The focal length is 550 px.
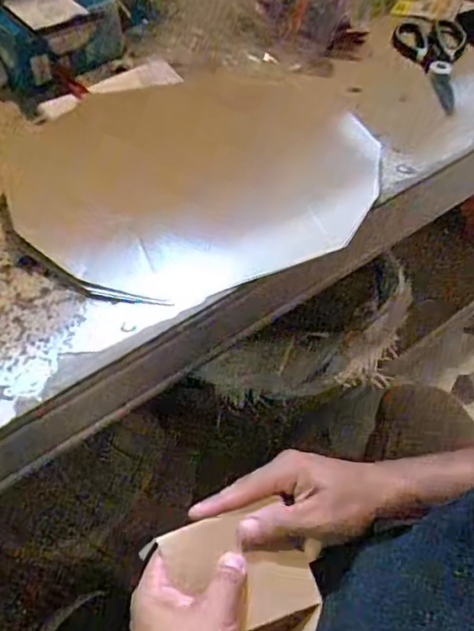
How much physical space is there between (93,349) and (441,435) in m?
0.593

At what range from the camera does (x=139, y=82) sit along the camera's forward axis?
62.7cm

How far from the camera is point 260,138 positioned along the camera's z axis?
2.330 ft

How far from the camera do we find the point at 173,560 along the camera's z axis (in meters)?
0.389

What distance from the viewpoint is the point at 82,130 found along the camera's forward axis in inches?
24.96

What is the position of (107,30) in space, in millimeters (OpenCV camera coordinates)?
(-147, -324, 640)

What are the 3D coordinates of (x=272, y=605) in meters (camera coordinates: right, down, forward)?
(0.026, 0.207, 0.389)

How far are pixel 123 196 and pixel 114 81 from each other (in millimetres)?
148

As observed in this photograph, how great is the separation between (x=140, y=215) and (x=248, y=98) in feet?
0.684

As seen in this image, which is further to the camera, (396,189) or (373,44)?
(373,44)

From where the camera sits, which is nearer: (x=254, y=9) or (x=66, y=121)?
(x=66, y=121)

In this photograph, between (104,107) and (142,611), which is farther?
(104,107)

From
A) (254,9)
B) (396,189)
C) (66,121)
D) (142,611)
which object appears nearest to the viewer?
(142,611)

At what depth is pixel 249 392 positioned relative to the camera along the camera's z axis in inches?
28.20

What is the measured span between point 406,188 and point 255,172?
0.247m

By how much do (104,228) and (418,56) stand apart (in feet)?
1.465

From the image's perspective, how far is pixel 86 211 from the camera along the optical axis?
729mm

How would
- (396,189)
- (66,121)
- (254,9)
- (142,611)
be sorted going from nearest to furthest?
(142,611)
(396,189)
(66,121)
(254,9)

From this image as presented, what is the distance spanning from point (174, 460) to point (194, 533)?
370 mm

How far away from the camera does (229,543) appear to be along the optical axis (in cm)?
40.0

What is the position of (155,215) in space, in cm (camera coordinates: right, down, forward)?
(-11.3, -13.7, 76.6)

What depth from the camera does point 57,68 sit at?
62.3 centimetres

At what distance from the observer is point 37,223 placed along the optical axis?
0.721 meters
